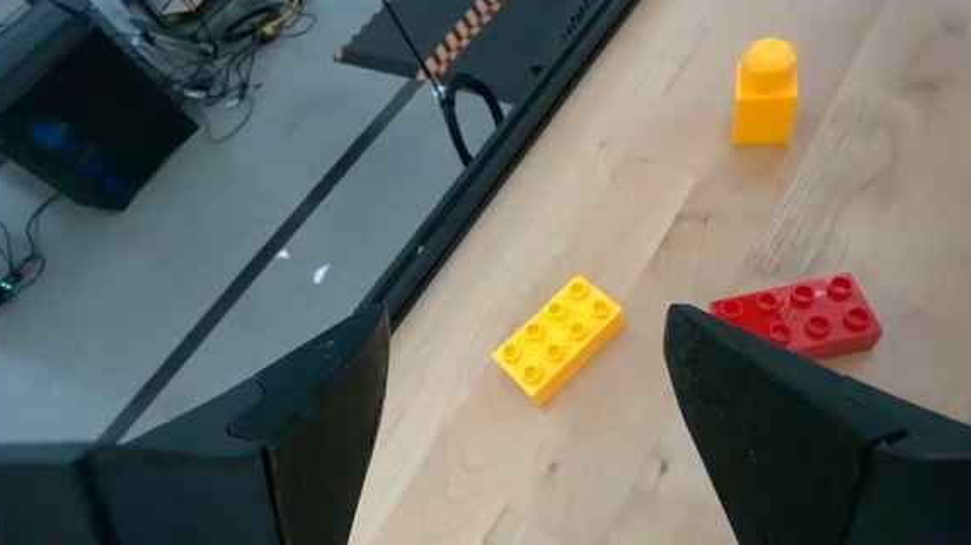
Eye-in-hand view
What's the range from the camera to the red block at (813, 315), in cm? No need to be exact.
24 centimetres
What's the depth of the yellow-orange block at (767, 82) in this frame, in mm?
292 millimetres
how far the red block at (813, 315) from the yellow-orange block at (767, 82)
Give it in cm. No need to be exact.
13 centimetres
